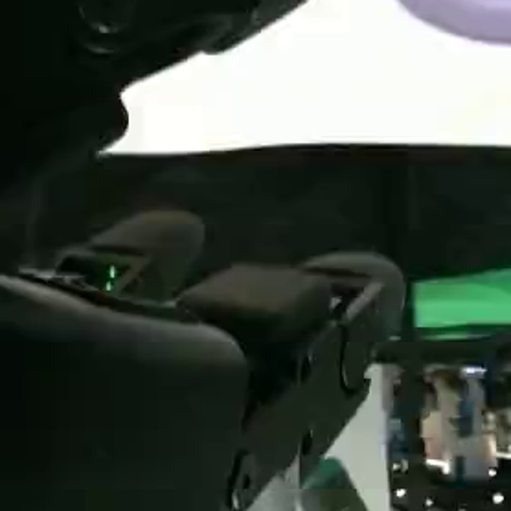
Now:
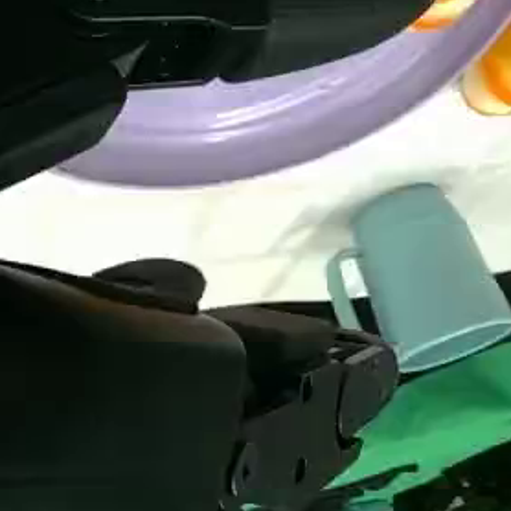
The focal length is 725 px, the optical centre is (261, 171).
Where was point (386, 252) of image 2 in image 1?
out of view
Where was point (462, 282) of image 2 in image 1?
out of view
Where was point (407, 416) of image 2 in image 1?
out of view
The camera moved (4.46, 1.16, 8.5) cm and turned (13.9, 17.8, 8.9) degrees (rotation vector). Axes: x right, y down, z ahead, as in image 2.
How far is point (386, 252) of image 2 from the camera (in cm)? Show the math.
Match in image 1: out of view, so can't triangulate
Depth ~ 43.5 cm
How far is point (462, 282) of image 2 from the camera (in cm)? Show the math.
Match in image 1: out of view, so can't triangulate
Depth ~ 41.9 cm
